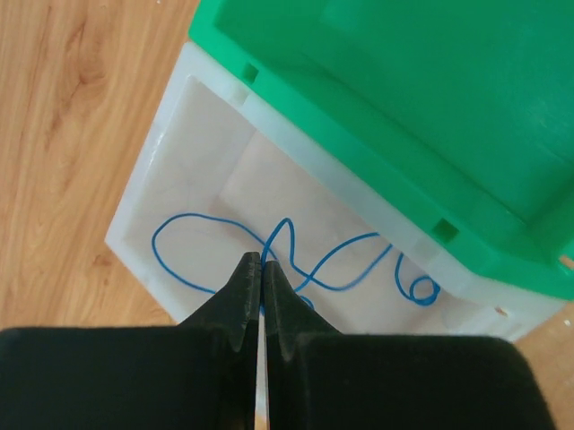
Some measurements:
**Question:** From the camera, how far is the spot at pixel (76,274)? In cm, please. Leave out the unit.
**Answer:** 37

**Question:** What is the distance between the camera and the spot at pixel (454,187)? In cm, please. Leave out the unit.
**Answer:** 15

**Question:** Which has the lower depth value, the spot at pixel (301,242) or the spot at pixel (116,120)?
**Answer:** spot at pixel (301,242)

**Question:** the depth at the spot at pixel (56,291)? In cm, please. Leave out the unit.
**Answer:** 40

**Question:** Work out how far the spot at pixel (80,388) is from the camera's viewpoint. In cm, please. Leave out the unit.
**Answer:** 3

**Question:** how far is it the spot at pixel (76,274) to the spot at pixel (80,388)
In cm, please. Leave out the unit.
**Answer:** 39

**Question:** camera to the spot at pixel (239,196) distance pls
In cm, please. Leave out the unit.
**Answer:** 25

